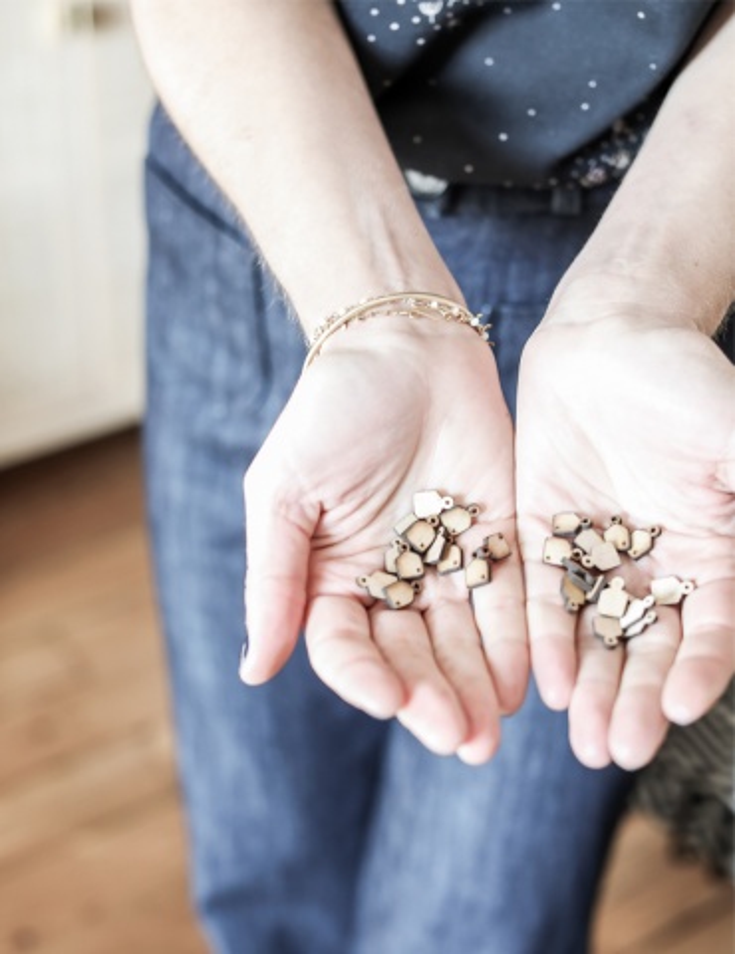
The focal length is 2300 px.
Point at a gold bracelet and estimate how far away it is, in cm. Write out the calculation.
Position in the image: (396, 309)
Edge pixels: (314, 328), (481, 315)
Apparent size = √((481 - 314)² + (328 - 315)²) = 168 px
Real size ≈ 6.0 cm
Depth = focal length · real size / apparent size = 2300 · 6.0 / 168 = 82.1 cm
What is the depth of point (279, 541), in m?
0.778
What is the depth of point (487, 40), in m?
0.862
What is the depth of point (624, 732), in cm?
74.6
